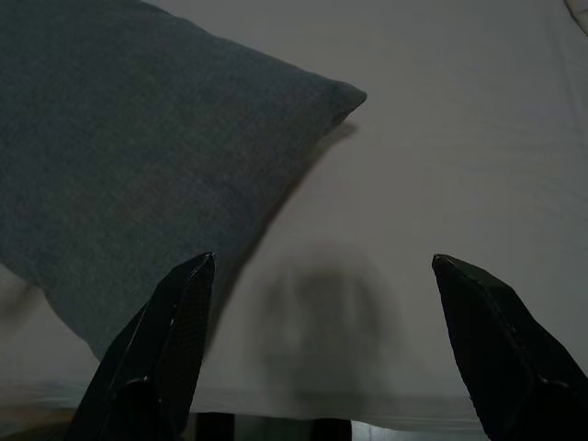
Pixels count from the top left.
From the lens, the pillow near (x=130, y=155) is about 0.24 metres away.
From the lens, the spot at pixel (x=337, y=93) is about 0.28 metres away.
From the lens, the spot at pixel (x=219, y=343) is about 0.29 metres away.
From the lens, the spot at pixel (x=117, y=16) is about 0.29 metres away.
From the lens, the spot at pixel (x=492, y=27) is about 0.43 metres away.
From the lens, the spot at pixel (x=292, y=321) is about 0.30 metres away.
